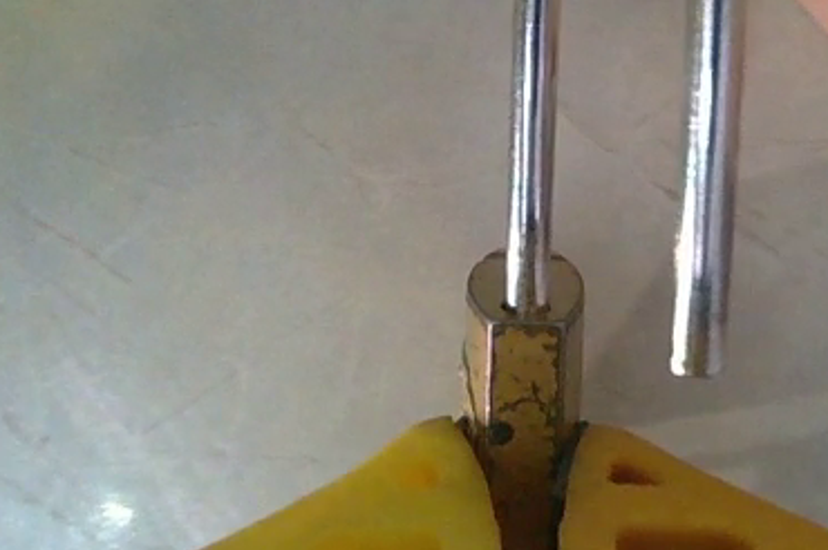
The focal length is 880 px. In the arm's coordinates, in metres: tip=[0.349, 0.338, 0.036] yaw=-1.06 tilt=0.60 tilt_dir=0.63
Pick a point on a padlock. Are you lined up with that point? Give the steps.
Padlock: pixel (522, 340)
Where the gripper would land if lowered vertically: (541, 448)
Error right in the picture ≈ 0.001 m
Error up in the picture ≈ 0.016 m
Picture right, in the arm's axes = (cos(yaw), sin(yaw)) = (cos(-1.06), sin(-1.06)) = (0.489, -0.872)
Picture up, in the arm's axes = (-sin(yaw), cos(yaw)) = (0.872, 0.489)
Move = error right × picture right + error up × picture up = 0.001 × (0.489, -0.872) + 0.016 × (0.872, 0.489) = (0.014, 0.007) m
New position = tip + move = (0.349, 0.338) + (0.014, 0.007) = (0.363, 0.345) m
Length of the move = √(0.014² + 0.007²) = 0.016 m
Lined up (within 0.02 m)? 0.016 < 0.02, so yes
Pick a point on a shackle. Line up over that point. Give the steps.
Shackle: pixel (706, 63)
Where the gripper would land if lowered vertically: (541, 448)
Error right in the picture ≈ 0.017 m
Error up in the picture ≈ 0.038 m
Picture right, in the arm's axes = (cos(yaw), sin(yaw)) = (cos(-1.06), sin(-1.06)) = (0.489, -0.872)
Picture up, in the arm's axes = (-sin(yaw), cos(yaw)) = (0.872, 0.489)
Move = error right × picture right + error up × picture up = 0.017 × (0.489, -0.872) + 0.038 × (0.872, 0.489) = (0.041, 0.004) m
New position = tip + move = (0.349, 0.338) + (0.041, 0.004) = (0.390, 0.342) m
Length of the move = √(0.041² + 0.004²) = 0.041 m
Already lined up (within 0.02 m)? 0.041 ≥ 0.02, so no
